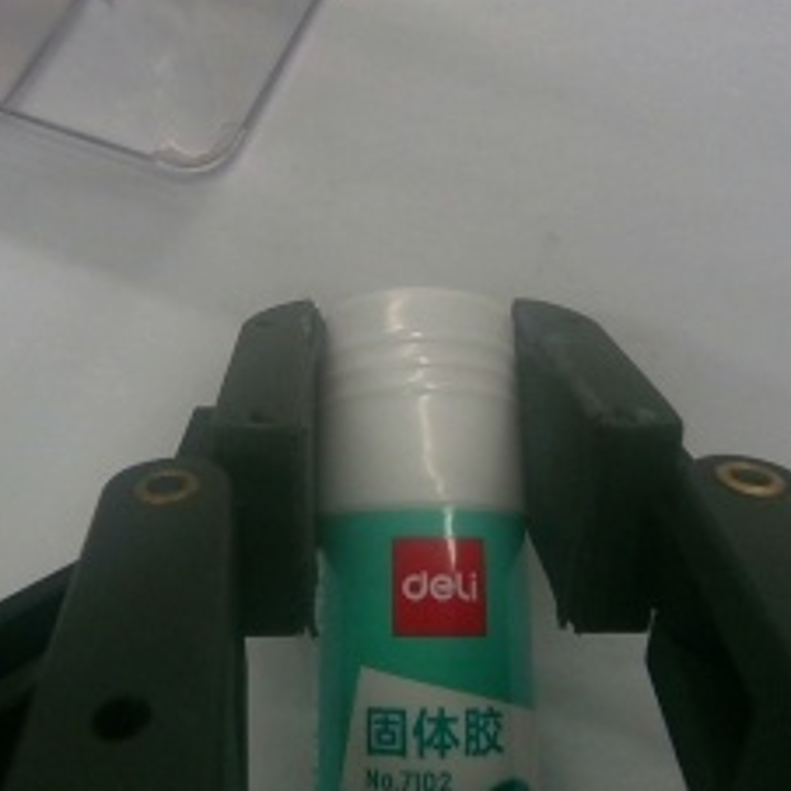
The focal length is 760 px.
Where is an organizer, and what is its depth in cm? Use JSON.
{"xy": [120, 47], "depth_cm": 14.1}
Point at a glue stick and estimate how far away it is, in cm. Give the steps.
Position in the image: (425, 624)
Edge pixels: (323, 540), (523, 540)
Span in the image = 523 - 323 = 200 px
True span ≈ 2.0 cm
Distance from the camera = focal length * true span / span in the image = 760 * 2.0 / 200 = 7.6 cm
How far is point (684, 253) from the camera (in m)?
0.12
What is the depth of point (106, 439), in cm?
11.5
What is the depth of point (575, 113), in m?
0.14
